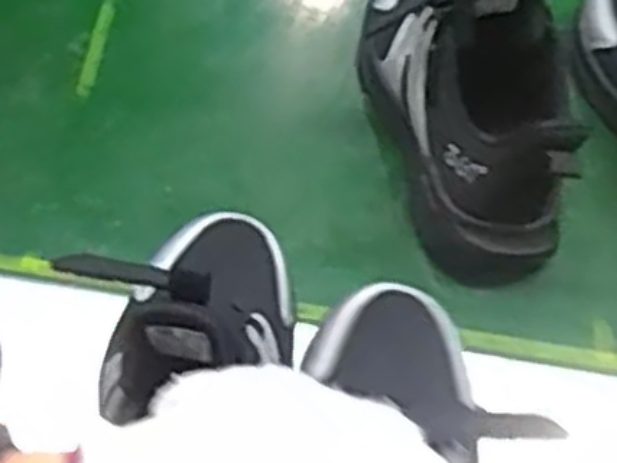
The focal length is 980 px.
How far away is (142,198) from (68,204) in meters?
0.047

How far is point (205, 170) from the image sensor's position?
2.090 feet

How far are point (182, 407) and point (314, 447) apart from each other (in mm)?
48

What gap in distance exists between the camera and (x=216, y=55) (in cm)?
69.5

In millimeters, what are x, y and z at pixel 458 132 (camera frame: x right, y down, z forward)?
(82, -56, 578)

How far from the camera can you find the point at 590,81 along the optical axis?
68.2cm

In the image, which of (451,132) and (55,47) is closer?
(451,132)

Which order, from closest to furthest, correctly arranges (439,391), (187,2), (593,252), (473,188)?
(439,391) < (473,188) < (593,252) < (187,2)

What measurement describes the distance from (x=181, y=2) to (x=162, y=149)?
134mm

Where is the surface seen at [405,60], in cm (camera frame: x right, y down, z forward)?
(5.9, -10.7, 63.4)

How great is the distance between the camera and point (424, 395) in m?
0.460

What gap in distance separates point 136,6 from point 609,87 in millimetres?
318

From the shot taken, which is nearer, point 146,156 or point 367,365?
point 367,365

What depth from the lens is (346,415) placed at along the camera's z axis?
0.359 m

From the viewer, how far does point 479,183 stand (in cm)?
56.8

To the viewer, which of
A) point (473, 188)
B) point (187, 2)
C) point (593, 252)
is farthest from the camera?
point (187, 2)

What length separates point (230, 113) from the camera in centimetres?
66.8

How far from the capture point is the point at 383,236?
2.032 ft

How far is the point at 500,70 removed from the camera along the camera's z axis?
578 millimetres

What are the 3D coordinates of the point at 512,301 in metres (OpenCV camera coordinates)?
(0.116, 0.040, 0.616)

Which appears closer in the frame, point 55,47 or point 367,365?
point 367,365

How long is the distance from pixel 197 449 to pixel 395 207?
1.011 feet

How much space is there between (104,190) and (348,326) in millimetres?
211
